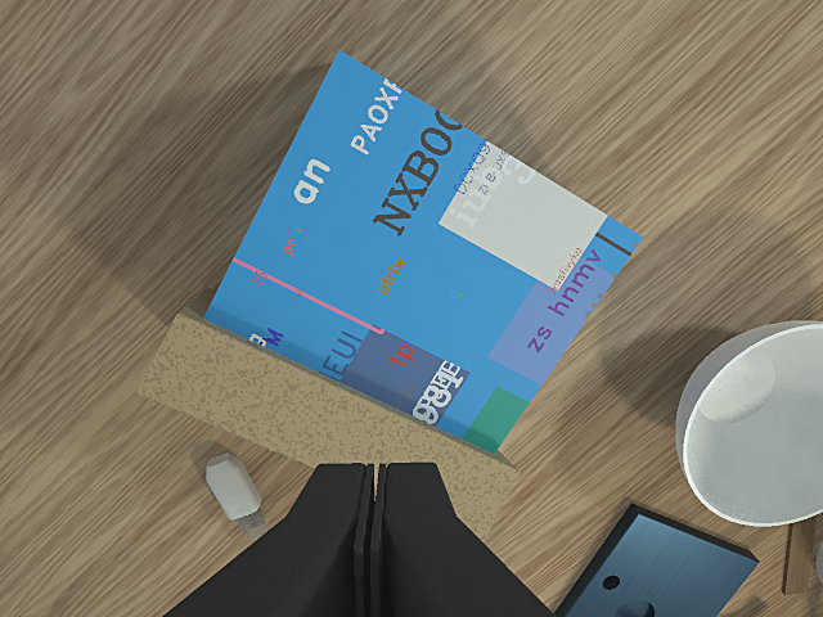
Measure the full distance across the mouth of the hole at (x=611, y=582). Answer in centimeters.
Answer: 1.0 cm
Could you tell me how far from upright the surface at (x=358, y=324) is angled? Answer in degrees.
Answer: 90 degrees
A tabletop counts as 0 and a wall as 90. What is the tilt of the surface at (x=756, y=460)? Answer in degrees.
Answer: 51 degrees
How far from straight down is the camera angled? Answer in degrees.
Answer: 20 degrees
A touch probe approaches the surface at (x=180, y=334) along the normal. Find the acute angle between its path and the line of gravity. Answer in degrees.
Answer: 14 degrees
